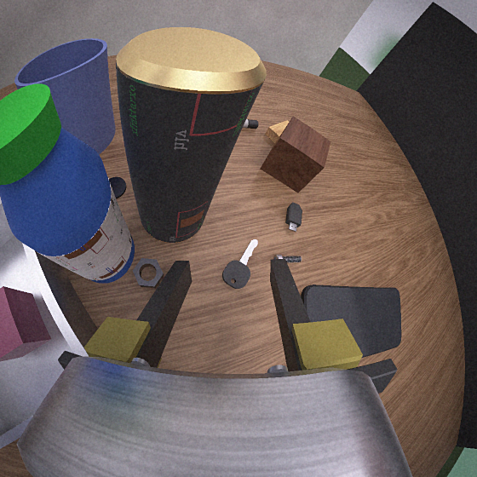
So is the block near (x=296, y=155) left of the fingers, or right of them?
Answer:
right
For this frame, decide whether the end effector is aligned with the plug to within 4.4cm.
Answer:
nope
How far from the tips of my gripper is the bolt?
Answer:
roughly 6.9cm
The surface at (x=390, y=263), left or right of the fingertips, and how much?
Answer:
20.3cm to the right
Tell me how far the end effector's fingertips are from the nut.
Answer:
roughly 6.3cm
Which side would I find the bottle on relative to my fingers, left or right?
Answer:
left
